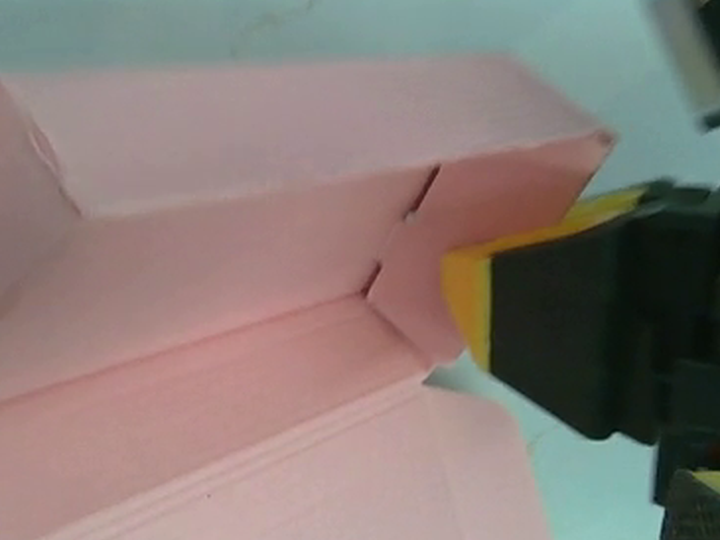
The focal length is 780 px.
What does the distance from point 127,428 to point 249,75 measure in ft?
0.339

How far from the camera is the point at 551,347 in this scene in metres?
0.215

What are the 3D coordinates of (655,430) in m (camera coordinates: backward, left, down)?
(-0.209, -0.077, 0.042)

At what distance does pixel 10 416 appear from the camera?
0.625ft

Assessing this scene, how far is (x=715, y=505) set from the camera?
8.6 centimetres

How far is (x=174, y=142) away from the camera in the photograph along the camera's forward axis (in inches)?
5.29

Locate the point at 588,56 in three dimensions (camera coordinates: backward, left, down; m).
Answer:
(-0.455, -0.133, -0.125)

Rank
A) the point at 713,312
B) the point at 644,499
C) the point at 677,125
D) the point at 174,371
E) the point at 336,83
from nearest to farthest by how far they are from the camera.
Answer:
1. the point at 336,83
2. the point at 713,312
3. the point at 174,371
4. the point at 644,499
5. the point at 677,125

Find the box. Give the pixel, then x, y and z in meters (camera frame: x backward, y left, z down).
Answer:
(275,405), at (-0.237, 0.026, 0.041)

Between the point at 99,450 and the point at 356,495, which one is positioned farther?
the point at 356,495

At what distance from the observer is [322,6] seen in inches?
13.96

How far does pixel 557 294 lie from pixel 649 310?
0.076 feet

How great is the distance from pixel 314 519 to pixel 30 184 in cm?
14.9

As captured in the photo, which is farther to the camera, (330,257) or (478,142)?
(330,257)

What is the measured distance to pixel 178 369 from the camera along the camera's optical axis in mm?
222

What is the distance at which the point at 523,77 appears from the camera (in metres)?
0.215

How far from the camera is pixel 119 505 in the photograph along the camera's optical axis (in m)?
0.199

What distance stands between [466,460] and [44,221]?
0.197 metres
